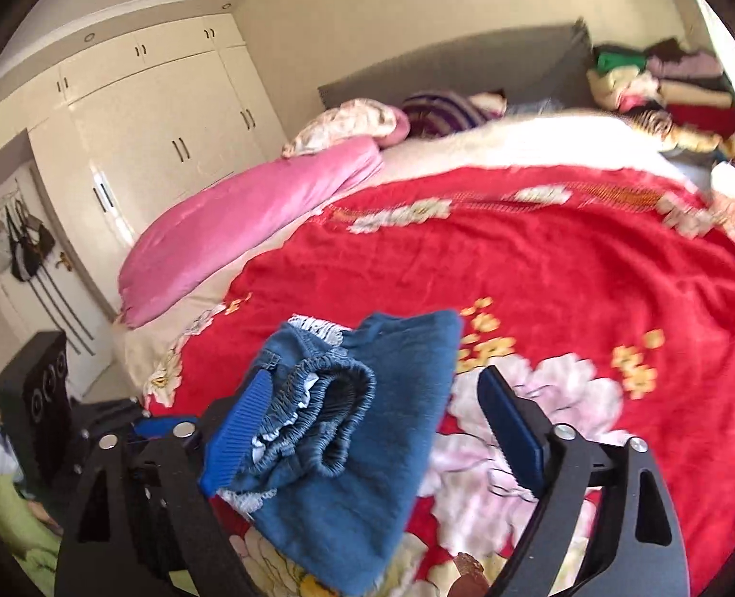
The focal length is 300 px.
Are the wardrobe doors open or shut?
The wardrobe doors are shut.
Could you estimate how far pixel [396, 492] is from the camera?
6 inches.
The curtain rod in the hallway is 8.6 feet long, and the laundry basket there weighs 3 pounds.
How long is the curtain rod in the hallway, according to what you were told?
The curtain rod in the hallway is 8.6 feet long.
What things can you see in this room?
Bed, red floral blanket, blue denim garment, pink bedding, wardrobe, pile of clothes, gripper jaws
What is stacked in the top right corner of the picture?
A pile of folded clothes
What's the distance from my viewpoint to the gathered waistband at pixel [324, 411]?
8 inches.
What's the z-distance of pixel [458, 531] from the camera?
5 inches.
